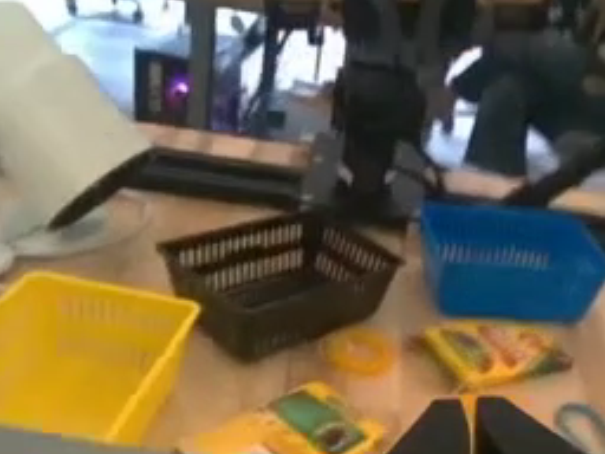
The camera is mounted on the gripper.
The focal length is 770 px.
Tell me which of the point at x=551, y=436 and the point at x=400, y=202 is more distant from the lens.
point at x=400, y=202
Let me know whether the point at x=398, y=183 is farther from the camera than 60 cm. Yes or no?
yes
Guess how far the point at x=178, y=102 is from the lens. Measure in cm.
266.0
